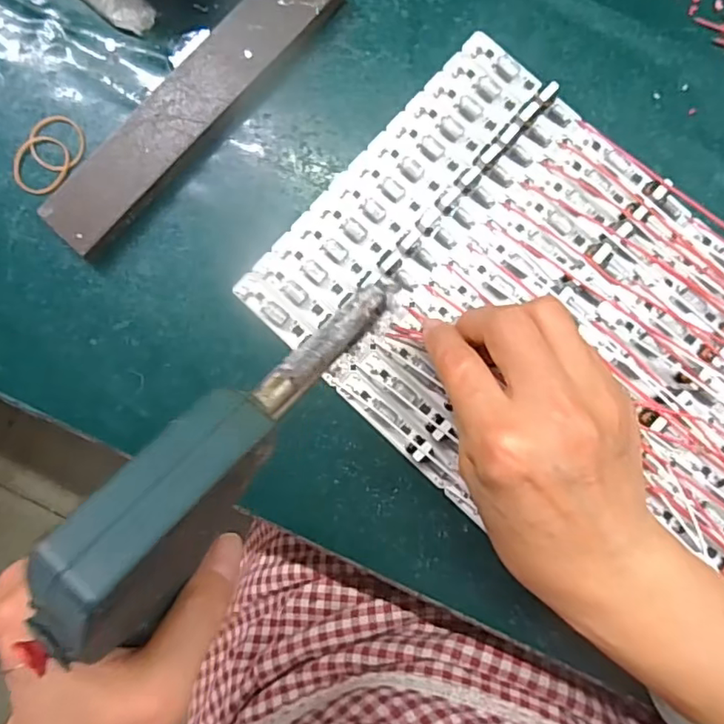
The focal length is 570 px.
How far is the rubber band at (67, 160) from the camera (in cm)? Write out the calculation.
Edge pixels: (35, 123), (78, 163)
Real size ≈ 3.1 cm
Apparent size = √((78 − 35)² + (163 − 123)²) = 59 px
Depth = focal length × real size / apparent size = 570 × 3.1 / 59 = 29.9 cm
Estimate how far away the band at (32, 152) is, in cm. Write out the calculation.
Edge pixels: (59, 140), (22, 190)
Real size ≈ 3.4 cm
Apparent size = √((59 − 22)² + (190 − 140)²) = 62 px
Depth = focal length × real size / apparent size = 570 × 3.4 / 62 = 31.3 cm
